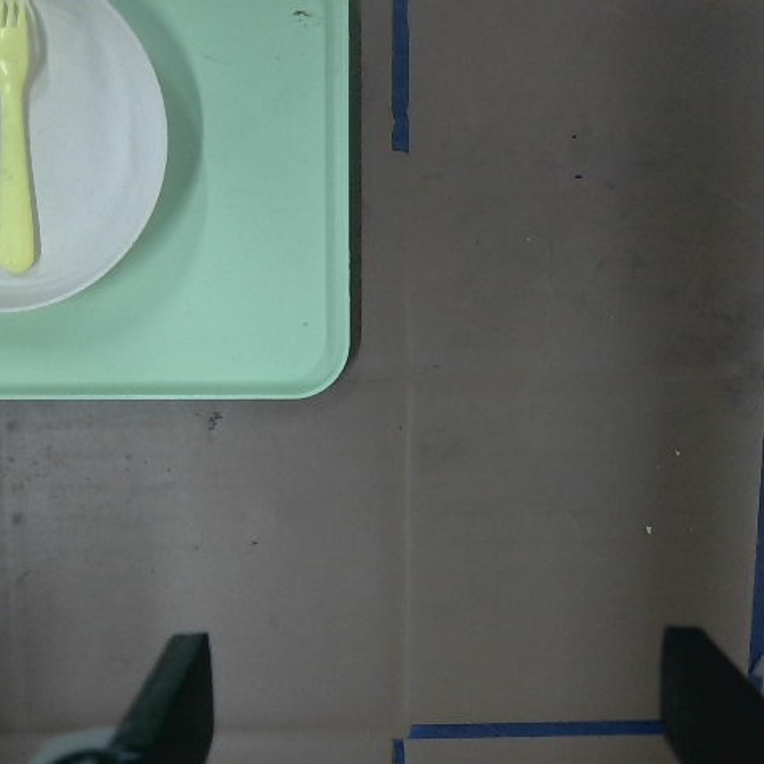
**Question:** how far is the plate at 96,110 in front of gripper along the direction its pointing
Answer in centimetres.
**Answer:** Estimated 29.3 cm.

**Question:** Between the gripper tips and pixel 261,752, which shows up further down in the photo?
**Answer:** In the photo, pixel 261,752 appears further down.

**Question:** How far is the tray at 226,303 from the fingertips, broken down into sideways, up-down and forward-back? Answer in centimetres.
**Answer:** Shift 10.5 cm left, 7.9 cm up and 29.7 cm forward.

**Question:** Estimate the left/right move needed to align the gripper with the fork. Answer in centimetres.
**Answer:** It comes to 22.5 cm left.

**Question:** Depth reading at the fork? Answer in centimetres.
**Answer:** Roughly 41.5 cm from the viewpoint.

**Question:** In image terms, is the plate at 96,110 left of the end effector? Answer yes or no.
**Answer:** Yes

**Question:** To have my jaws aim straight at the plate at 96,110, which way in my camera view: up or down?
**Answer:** Should be up.

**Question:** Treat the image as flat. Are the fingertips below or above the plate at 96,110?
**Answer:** In the image, the fingertips are below the plate at 96,110.

